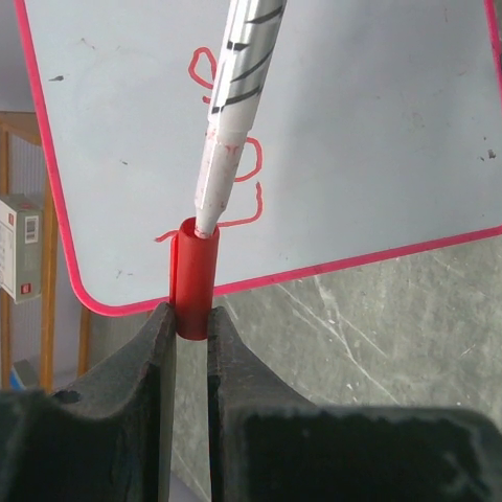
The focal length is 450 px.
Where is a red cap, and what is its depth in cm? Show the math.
Position in the image: (192, 250)
Edge pixels: (170, 276), (214, 280)
Span in the image = sqrt((214 - 170)**2 + (280 - 276)**2) = 44 px
True span ~ 1.2 cm
Distance from the camera = focal length * true span / span in the image = 450 * 1.2 / 44 = 12.3 cm
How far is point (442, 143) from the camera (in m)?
0.29
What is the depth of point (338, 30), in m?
0.28
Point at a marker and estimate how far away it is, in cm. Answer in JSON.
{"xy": [243, 23], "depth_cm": 8.3}
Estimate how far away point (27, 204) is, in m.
0.51
